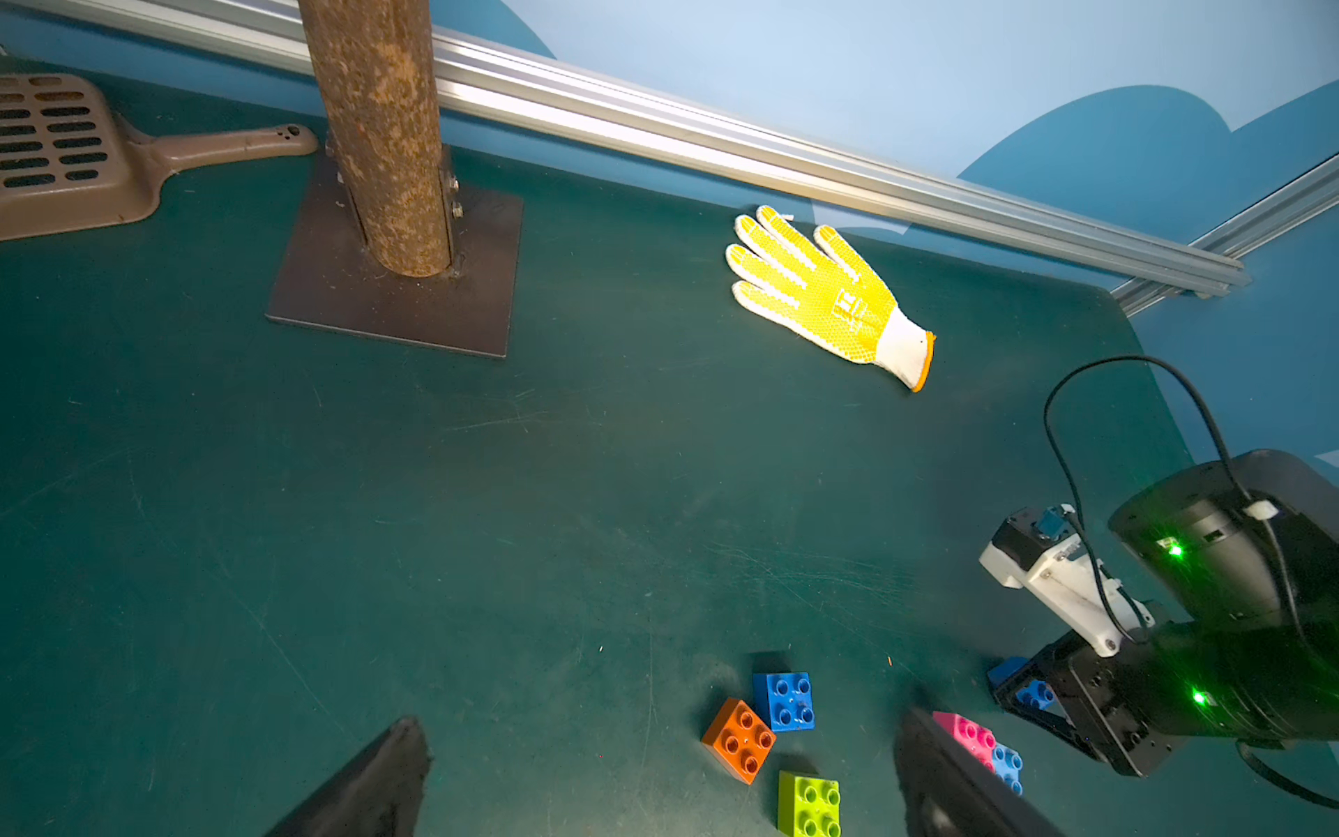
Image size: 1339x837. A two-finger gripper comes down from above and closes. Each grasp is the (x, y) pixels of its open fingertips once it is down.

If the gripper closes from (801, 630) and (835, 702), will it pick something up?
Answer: No

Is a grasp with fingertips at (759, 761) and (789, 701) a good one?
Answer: No

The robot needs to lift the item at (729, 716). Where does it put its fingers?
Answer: [[736, 671], [776, 757]]

